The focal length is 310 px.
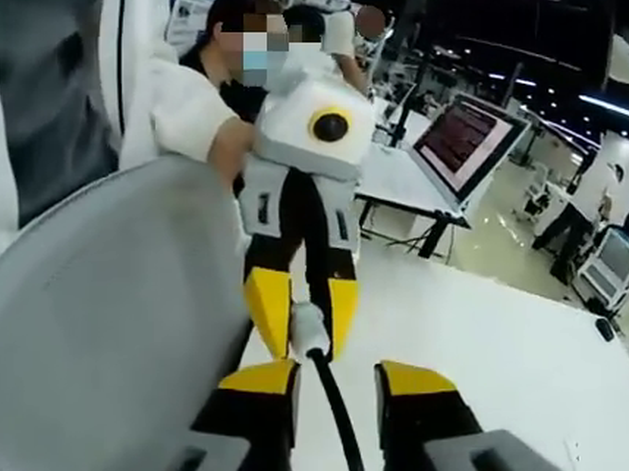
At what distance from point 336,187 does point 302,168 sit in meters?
0.029

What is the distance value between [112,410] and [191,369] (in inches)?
4.64

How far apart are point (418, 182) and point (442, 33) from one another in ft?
1.508

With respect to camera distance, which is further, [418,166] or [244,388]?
[418,166]

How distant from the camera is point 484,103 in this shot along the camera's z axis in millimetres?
616

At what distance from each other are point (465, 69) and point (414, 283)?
4864 mm

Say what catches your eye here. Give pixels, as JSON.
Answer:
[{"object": "cable", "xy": [349, 439]}]

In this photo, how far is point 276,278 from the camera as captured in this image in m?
0.173

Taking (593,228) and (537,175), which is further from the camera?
(537,175)

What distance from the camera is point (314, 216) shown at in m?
0.212

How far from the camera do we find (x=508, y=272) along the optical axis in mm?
2399

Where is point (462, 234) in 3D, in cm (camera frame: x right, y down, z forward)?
(144.2, -0.8, 276.8)

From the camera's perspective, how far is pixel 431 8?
2.250ft

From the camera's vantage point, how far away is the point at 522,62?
1.460 feet

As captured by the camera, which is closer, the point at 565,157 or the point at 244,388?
the point at 244,388

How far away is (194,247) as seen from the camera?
0.322 m

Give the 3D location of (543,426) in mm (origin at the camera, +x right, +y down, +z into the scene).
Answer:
(386, 342, 347)

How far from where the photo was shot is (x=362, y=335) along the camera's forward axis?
457mm
